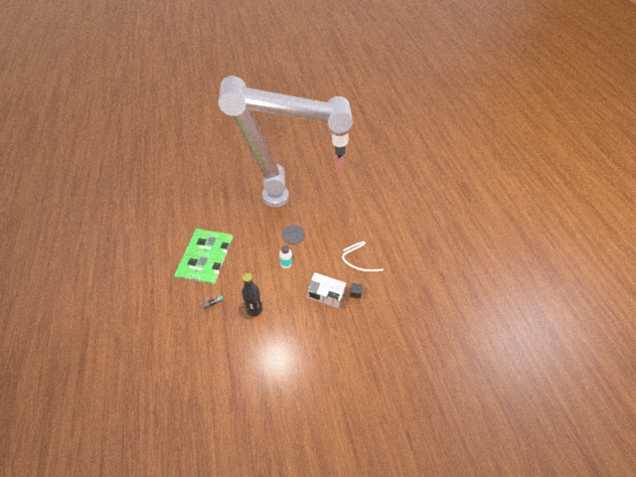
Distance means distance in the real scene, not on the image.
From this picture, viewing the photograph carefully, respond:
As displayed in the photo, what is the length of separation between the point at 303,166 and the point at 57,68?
1676mm

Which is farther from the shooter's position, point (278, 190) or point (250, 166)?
point (250, 166)

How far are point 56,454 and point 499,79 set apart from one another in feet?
9.141

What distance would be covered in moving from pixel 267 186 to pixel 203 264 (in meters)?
0.411

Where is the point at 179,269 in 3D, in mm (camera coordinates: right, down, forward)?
(-534, 121, 1454)

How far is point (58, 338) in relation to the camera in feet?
4.237

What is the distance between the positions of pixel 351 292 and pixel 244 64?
5.575ft

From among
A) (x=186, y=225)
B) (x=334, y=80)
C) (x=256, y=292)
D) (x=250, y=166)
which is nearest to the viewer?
(x=256, y=292)

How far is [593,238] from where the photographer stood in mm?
1632

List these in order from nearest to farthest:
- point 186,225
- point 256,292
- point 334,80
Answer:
point 256,292 < point 186,225 < point 334,80

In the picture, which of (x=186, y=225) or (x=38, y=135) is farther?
(x=38, y=135)

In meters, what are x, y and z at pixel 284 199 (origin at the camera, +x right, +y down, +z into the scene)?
(-0.146, -0.172, 1.657)

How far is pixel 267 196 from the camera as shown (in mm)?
1661

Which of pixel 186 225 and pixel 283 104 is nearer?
pixel 283 104

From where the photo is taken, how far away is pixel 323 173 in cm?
180.7

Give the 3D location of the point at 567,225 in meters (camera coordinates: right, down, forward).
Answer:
(1.107, -0.059, 1.672)

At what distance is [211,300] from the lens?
54.04 inches

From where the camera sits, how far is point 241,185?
5.715ft

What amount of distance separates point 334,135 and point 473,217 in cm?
74.0

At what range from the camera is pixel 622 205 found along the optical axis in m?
1.756

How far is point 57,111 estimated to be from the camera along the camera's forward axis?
2.006 metres

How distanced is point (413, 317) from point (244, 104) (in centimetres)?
95.3

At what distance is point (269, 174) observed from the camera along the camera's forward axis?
153.6 centimetres
